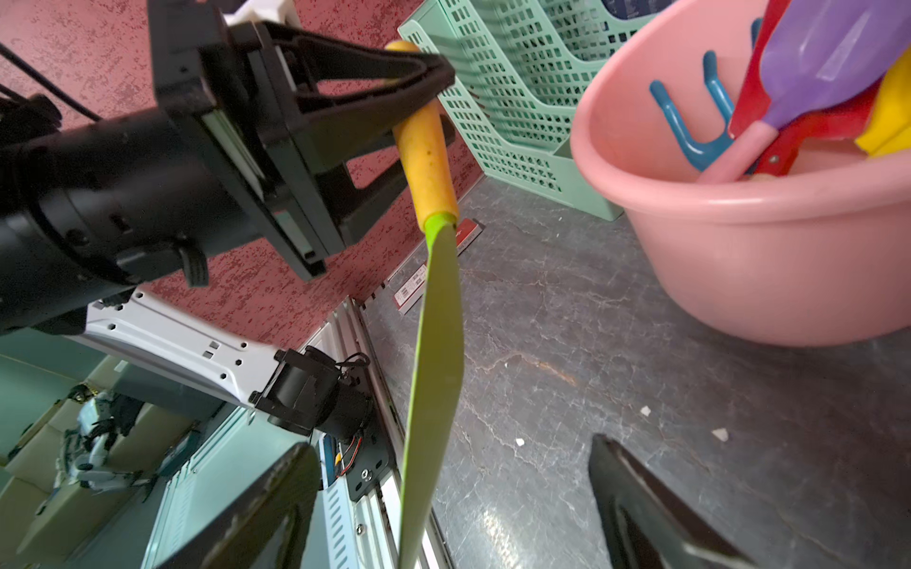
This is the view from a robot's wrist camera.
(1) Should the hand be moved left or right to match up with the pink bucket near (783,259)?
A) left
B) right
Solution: B) right
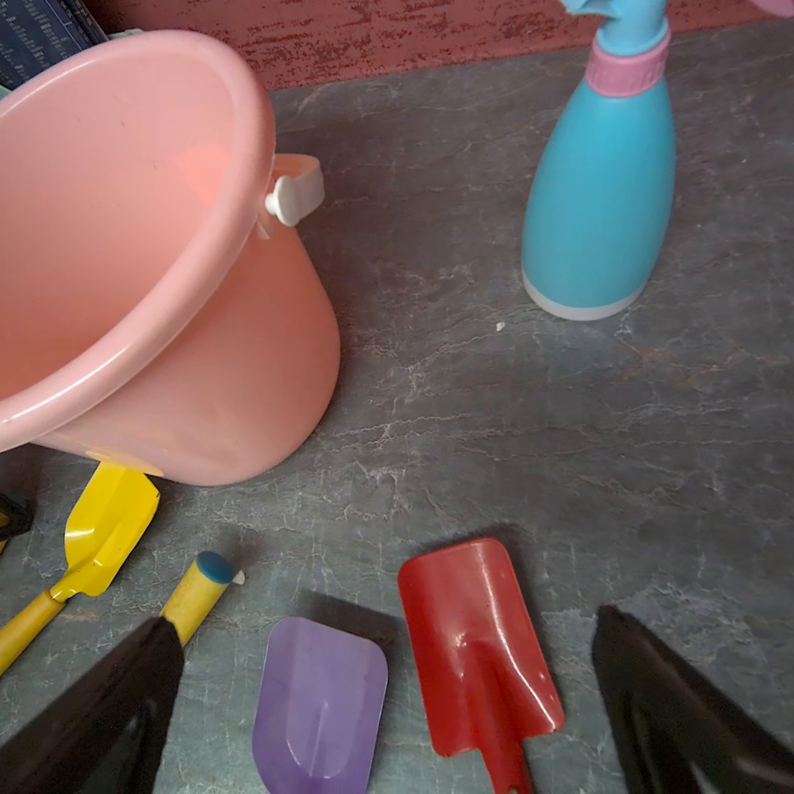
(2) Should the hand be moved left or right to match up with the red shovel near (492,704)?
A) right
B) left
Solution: A) right
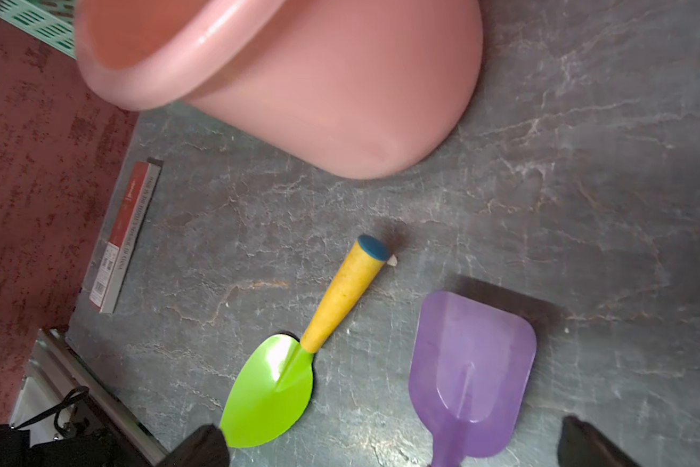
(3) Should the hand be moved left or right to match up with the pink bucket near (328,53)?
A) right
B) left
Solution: B) left
